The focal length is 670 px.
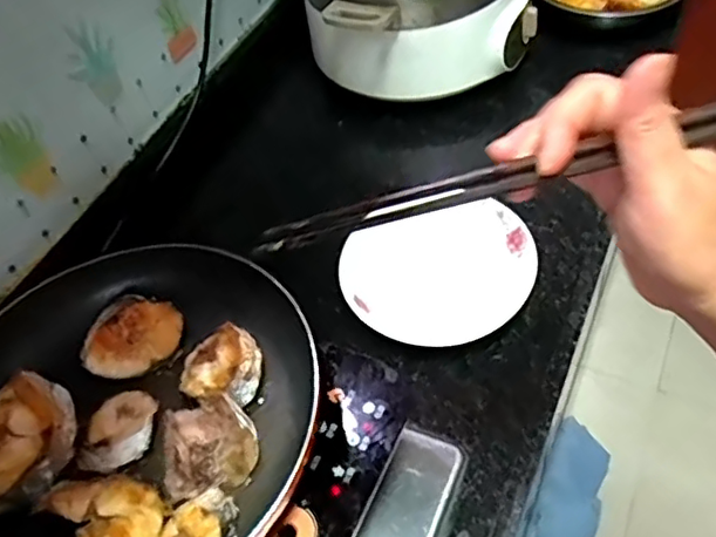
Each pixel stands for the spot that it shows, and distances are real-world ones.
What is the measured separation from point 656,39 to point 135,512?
2.665 ft

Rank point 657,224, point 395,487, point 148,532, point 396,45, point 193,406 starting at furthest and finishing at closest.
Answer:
point 396,45 → point 395,487 → point 193,406 → point 148,532 → point 657,224

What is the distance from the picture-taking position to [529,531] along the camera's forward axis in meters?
1.216

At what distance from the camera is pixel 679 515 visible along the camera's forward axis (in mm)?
1162

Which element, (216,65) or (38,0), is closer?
(38,0)

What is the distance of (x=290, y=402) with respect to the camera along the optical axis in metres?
0.507

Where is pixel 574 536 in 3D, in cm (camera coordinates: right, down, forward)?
(40.5, 50.1, 123.7)

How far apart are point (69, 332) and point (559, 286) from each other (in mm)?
453

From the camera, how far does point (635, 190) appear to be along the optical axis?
269 millimetres

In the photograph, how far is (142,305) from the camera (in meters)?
0.557

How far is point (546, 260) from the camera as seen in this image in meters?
0.686

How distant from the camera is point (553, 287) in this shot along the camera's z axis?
67.3 centimetres

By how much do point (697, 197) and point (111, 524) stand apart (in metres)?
0.399

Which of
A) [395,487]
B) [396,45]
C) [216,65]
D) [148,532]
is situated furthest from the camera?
[216,65]

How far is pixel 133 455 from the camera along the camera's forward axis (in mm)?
490

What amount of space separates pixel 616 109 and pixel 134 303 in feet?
1.381

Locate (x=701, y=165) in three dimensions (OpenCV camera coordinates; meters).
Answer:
(0.138, -0.041, 0.263)

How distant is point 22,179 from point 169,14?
10.58 inches

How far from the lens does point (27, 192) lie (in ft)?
2.330

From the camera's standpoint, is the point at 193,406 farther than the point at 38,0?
No

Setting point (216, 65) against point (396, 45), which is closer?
point (396, 45)

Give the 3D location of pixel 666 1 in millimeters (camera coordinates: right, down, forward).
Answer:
(408, -353, 868)

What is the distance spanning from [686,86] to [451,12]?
3.428ft
